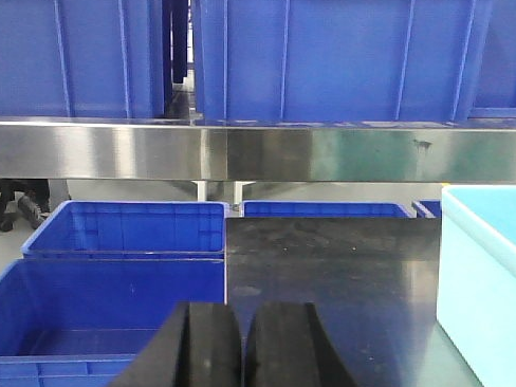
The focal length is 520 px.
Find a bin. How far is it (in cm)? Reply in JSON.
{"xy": [514, 311], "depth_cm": 28.3}
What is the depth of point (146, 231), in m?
1.24
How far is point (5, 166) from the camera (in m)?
0.56
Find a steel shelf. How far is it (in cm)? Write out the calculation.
Pixel: (219, 150)
Edge pixels: (238, 180), (239, 128)
Size in pixels = √((239 − 238)² + (180 − 128)²) = 52 px
Real size ≈ 5.6 cm
Distance from the camera = focal length × real size / size in pixels = 520 × 5.6 / 52 = 56.0 cm
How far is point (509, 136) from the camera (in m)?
0.55
